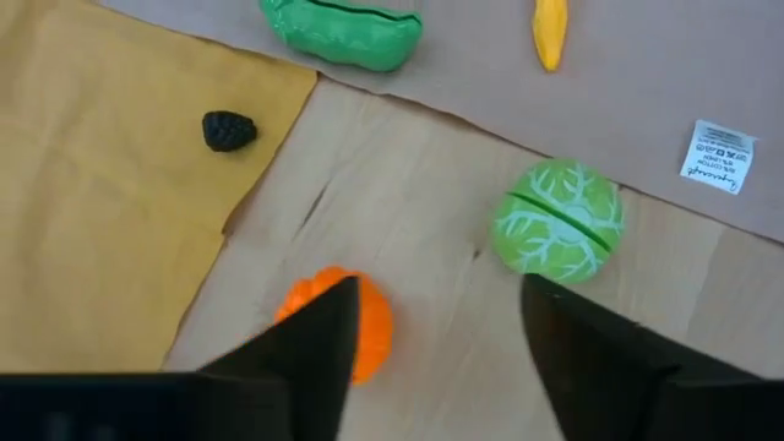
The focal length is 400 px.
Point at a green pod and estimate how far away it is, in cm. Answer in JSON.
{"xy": [341, 28], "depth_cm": 20.0}
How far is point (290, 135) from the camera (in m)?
0.220
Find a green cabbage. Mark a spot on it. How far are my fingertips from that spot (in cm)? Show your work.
Where the fingertips would meet: pixel (432, 294), depth ≈ 11.0 cm
Green cabbage: pixel (560, 223), depth ≈ 14.9 cm
Forward = object depth - fingertip depth = 14.9 - 11.0 = 3.9 cm
Right of the fingertips ≈ 5.2 cm
Down from the fingertips ≈ -1.9 cm
Distance = √(forward² + right² + down²) = √(3.9² + 5.2² + (-1.9)²) = 6.8 cm
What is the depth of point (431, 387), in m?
0.183
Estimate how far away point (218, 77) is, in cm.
23.5
